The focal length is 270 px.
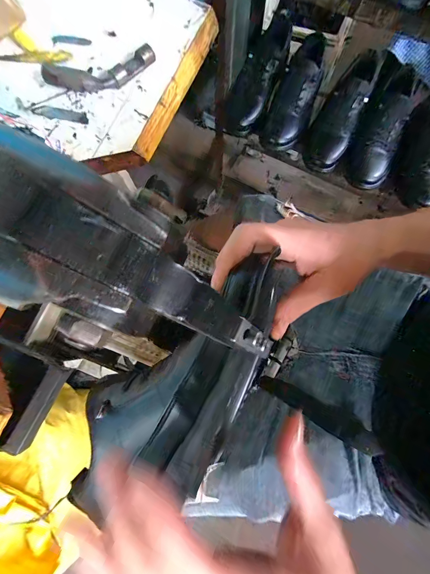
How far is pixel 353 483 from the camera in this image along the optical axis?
393 mm

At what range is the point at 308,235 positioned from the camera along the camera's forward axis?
0.671 ft

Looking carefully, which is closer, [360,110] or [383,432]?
[383,432]

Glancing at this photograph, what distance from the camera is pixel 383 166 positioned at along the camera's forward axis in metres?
0.616

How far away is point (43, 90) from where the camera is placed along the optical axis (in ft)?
1.318

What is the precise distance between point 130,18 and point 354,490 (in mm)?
804

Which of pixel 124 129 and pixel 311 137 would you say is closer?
pixel 124 129

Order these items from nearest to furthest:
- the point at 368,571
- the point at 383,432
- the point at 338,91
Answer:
the point at 383,432
the point at 368,571
the point at 338,91

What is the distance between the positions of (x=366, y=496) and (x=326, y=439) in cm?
9.3

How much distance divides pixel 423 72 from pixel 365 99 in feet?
0.360

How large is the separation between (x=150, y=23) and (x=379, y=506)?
2.682 ft

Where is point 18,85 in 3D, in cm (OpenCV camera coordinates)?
(-29.7, -30.3, 40.3)

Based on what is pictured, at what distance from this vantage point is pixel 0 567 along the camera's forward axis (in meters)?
0.593

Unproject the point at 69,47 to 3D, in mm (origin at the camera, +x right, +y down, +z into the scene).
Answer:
(-231, -379, 424)

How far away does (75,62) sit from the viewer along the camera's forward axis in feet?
1.336

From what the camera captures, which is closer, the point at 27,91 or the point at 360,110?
the point at 27,91

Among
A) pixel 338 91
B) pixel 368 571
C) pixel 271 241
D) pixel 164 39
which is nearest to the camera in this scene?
pixel 271 241

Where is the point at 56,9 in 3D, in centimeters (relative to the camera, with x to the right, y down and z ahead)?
(-25.3, -44.4, 42.7)

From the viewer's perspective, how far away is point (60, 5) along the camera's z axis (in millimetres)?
428

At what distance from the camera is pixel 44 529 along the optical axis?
1.957ft

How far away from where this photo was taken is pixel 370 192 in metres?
0.637

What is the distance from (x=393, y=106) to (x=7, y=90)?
743 millimetres

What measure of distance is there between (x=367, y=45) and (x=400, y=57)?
7.2 cm
